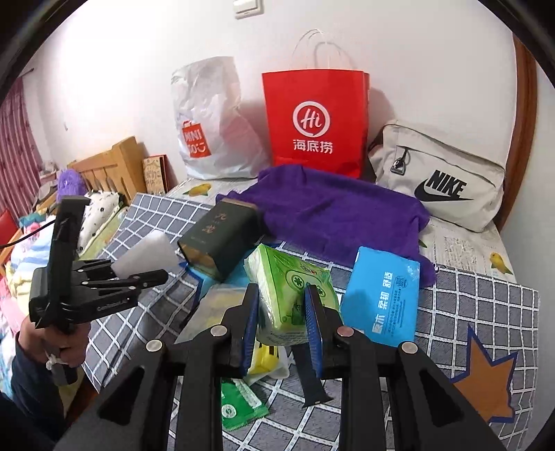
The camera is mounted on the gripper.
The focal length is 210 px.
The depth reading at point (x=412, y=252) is two hundred seventy-seven millimetres.
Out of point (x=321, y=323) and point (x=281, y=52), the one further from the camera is point (x=281, y=52).
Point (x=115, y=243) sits three hundred eighty-six millimetres from the camera.
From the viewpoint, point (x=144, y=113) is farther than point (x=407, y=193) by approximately two hundred eighty-four millimetres.
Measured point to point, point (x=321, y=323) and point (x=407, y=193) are four hundred fifteen millimetres apart.
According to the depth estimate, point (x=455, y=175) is three hundred twenty-one millimetres from the camera.
